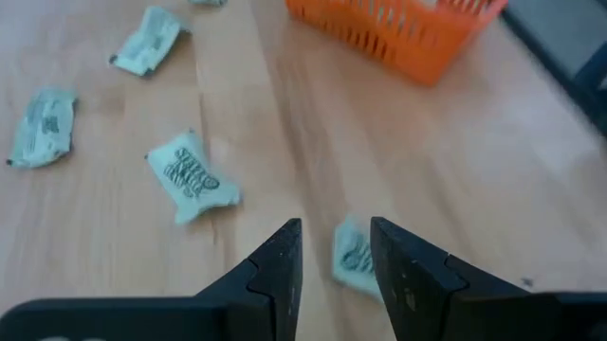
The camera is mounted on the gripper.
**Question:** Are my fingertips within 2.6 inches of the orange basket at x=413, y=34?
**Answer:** no

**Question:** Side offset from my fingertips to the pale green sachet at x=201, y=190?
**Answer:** 2.6 inches to the left, roughly.

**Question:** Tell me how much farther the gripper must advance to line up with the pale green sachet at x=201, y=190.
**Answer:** 2.0 inches forward.

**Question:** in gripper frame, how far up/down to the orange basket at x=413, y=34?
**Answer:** Move 2.8 inches up.

